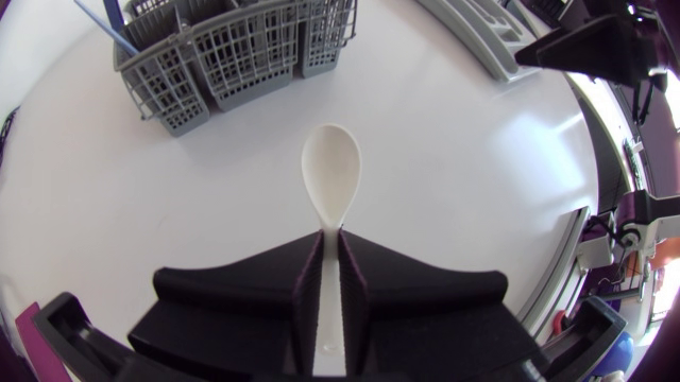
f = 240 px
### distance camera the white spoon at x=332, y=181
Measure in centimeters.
11.1 cm.

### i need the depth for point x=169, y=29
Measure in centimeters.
16.4 cm.

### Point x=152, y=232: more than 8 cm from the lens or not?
Yep

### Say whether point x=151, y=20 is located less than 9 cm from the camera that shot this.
Nope

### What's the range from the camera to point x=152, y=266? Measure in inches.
6.8 in or so.

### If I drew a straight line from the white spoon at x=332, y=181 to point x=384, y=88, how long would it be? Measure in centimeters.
Around 20.8 cm.

